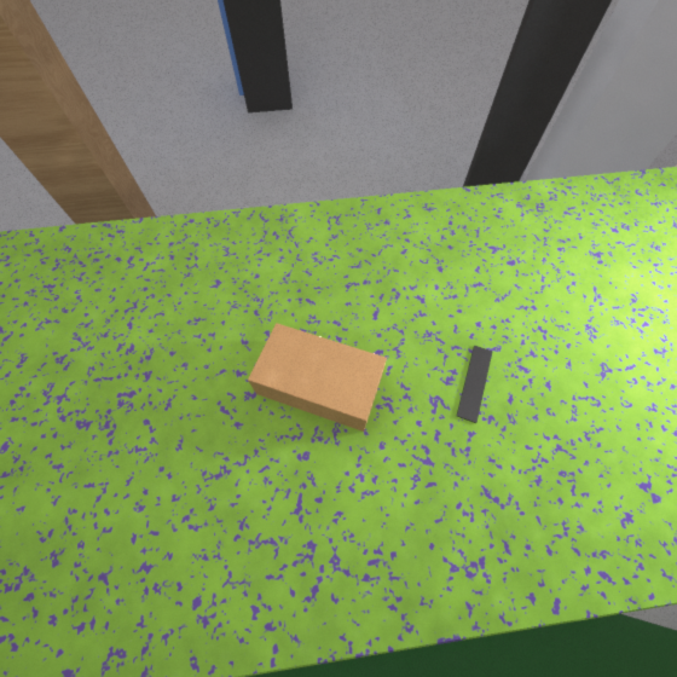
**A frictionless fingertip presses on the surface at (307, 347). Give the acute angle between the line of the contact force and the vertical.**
About 0 degrees.

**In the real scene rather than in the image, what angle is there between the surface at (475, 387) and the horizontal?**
About 0 degrees.

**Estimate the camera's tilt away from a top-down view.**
About 28 degrees.

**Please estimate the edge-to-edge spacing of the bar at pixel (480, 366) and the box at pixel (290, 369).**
About 4.7 in.

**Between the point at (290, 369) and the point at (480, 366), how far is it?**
About 11.4 in.

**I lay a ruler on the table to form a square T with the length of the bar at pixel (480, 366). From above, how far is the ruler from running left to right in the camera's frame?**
About 22 degrees.

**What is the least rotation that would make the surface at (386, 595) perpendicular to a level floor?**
About 90 degrees.

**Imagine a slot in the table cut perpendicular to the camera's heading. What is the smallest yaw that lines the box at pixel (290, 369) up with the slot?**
About 20 degrees.

